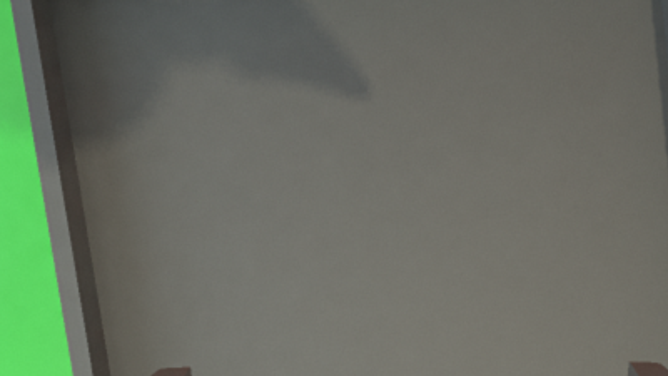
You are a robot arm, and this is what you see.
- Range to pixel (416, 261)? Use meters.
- 0.275 meters.
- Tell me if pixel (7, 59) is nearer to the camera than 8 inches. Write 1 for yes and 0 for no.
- 0
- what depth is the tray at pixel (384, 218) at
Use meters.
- Looks like 0.275 meters.
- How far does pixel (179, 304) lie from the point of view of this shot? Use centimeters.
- That's 27.5 centimeters.
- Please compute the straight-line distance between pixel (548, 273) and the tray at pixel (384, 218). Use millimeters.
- Roughly 67 millimeters.
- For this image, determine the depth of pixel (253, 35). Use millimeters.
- 274 millimeters.
